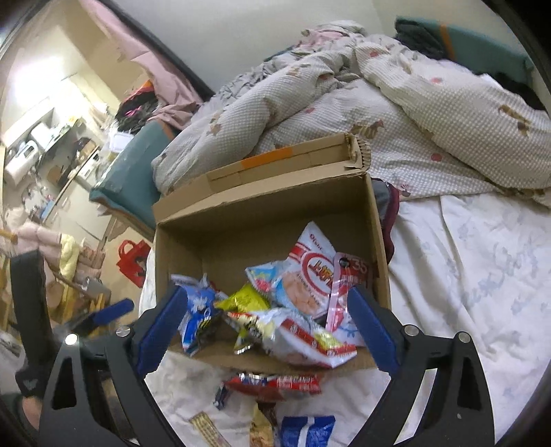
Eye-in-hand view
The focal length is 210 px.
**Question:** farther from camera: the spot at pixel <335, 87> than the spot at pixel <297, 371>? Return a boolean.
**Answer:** true

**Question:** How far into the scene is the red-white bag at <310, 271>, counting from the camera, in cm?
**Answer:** 23.1

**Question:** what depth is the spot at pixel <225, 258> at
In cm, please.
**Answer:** 33.9

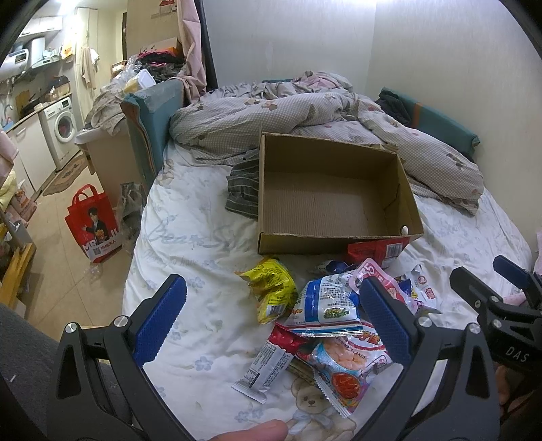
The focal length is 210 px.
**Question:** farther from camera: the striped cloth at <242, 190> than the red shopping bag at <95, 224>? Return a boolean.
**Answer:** false

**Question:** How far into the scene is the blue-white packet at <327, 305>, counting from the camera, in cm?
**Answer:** 21.0

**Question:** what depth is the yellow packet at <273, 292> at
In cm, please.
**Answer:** 24.0

